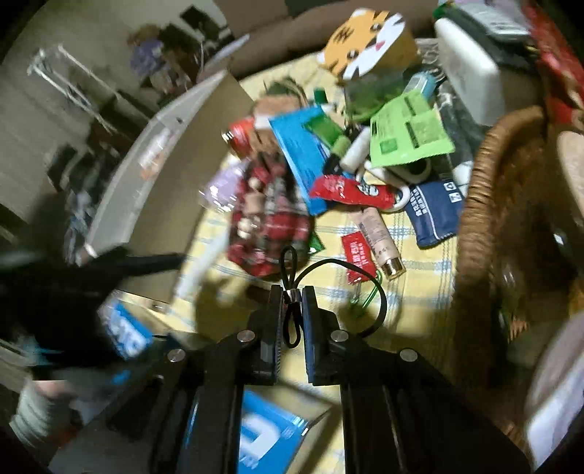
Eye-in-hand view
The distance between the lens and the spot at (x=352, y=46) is 218 millimetres.
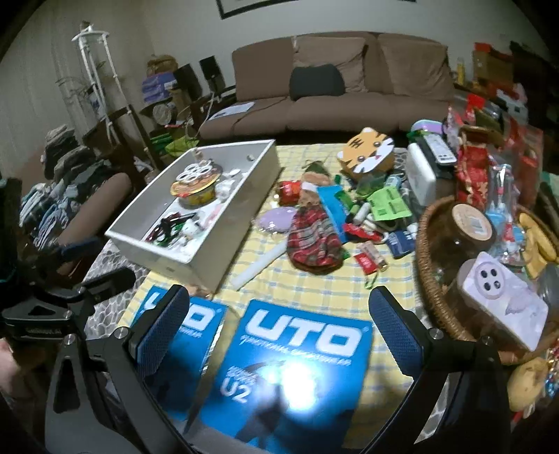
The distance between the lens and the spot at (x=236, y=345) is 237 millimetres.
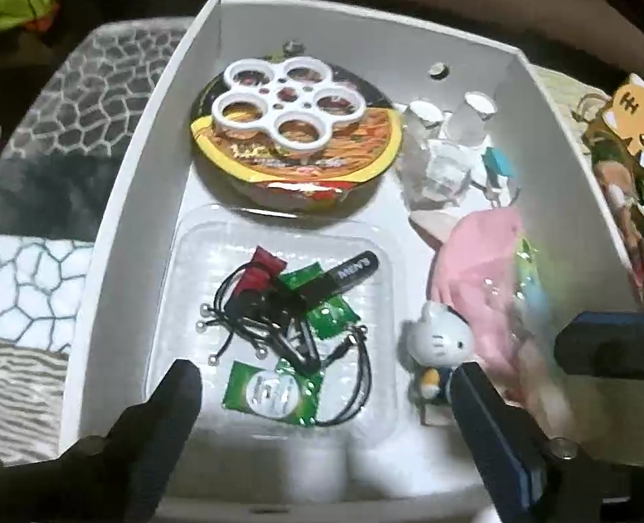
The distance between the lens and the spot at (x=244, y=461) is 219 millimetres.
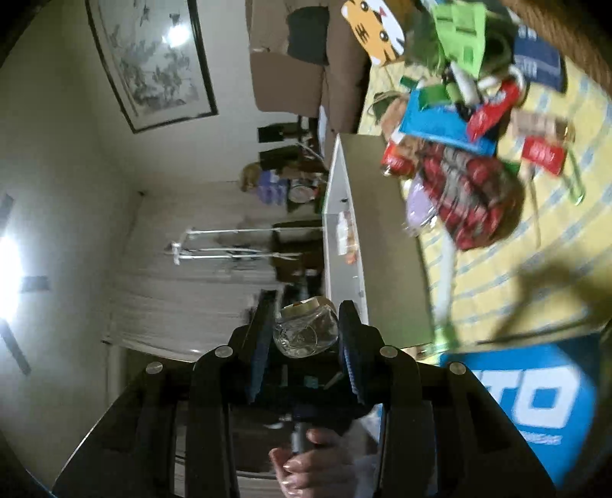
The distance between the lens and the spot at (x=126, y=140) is 1802 millimetres.
